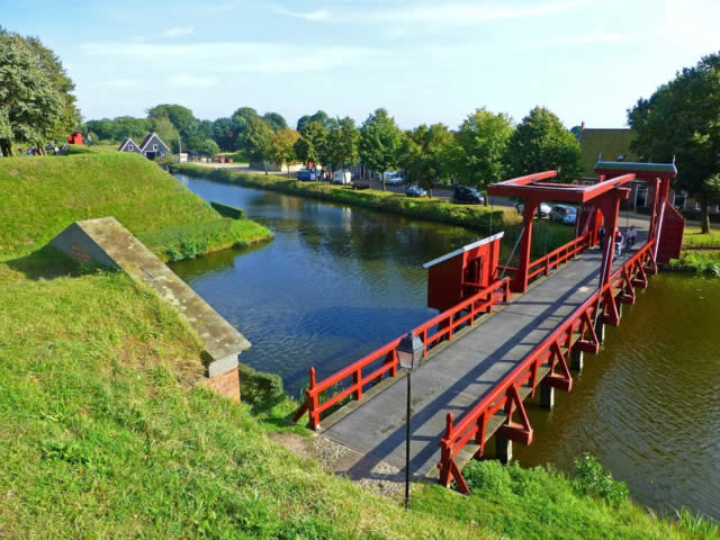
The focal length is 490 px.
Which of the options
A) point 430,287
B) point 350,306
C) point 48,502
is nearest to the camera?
point 48,502

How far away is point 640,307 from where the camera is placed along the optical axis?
2372 centimetres

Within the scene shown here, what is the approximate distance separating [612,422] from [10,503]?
14253 millimetres

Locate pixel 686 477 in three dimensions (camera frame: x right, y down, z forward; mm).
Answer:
(7920, 5030, 11820)

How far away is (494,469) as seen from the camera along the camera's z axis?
9.82 m

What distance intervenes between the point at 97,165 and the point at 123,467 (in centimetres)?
3664

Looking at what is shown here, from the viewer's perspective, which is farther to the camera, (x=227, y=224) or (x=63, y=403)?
(x=227, y=224)

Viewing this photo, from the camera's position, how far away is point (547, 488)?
388 inches

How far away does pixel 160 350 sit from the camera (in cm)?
962

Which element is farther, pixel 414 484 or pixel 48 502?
pixel 414 484

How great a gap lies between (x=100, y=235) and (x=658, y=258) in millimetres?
29158

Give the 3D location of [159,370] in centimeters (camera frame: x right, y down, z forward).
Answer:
(-378, 189, 917)

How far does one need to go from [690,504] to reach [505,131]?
33.9m

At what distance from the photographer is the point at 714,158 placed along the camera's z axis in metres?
29.4

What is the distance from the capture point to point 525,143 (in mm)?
35844

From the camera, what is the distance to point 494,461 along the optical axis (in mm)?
10320

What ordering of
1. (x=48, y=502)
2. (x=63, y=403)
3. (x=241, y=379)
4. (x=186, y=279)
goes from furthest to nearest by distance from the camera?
(x=186, y=279) → (x=241, y=379) → (x=63, y=403) → (x=48, y=502)

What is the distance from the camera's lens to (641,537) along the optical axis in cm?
842

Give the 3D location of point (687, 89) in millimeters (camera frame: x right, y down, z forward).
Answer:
(20127, -11082, 29938)

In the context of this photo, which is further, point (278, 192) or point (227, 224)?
point (278, 192)

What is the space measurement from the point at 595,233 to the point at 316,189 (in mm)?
41741

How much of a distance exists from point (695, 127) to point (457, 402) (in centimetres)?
2766

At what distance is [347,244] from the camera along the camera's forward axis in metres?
37.4
